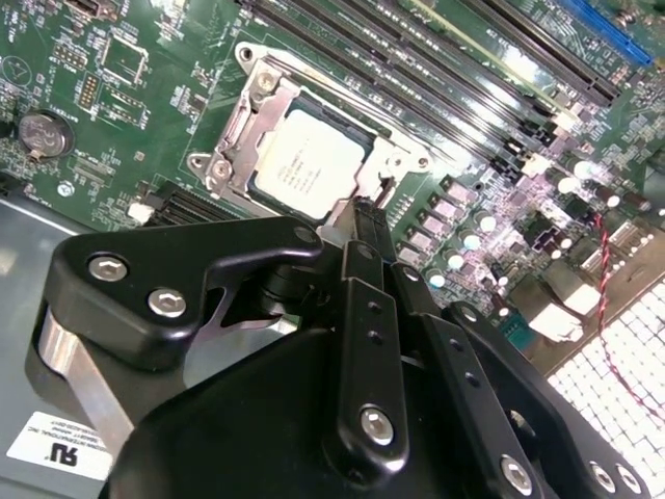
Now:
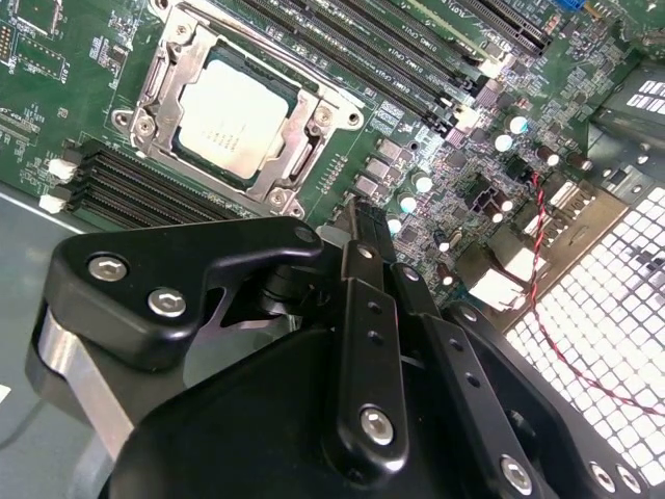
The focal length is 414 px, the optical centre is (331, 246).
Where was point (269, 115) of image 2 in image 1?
[345, 160]
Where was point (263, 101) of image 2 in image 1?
[340, 147]
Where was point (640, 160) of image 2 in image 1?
out of view
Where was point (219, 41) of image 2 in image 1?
[301, 91]
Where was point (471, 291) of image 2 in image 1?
[530, 324]
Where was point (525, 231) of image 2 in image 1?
[582, 266]
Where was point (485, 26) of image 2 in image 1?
[556, 78]
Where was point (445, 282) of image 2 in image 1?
[501, 313]
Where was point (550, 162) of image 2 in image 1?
[610, 203]
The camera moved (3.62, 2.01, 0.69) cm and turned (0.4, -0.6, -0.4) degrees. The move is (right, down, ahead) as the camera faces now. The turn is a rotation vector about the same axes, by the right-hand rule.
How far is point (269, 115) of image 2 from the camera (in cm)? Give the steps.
Same point in image 1: (345, 160)
Lens distortion: small
With the camera's turn undone = (345, 160) rotated by (-0.4, 0.6, 0.4) degrees = (350, 163)
Shift in x = 350 - 269 = 81 px
Pixels from centre = 350 - 331 = 19 px
Depth = (focal length · move right - pixels from centre · move ahead) / shift = (414 · 3.62 - 19 · 0.69) / 81 = (1498.68 - 13.11) / 81 = 1485.57 / 81 = 18.3 cm
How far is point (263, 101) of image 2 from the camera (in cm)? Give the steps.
Same point in image 1: (340, 147)
Lens distortion: small
With the camera's turn undone = (340, 147) rotated by (-0.4, 0.6, 0.4) degrees = (345, 150)
Shift in x = 345 - 263 = 82 px
Pixels from centre = 345 - 331 = 14 px
Depth = (focal length · move right - pixels from centre · move ahead) / shift = (414 · 3.62 - 14 · 0.69) / 82 = (1498.68 - 9.66) / 82 = 1489.02 / 82 = 18.2 cm
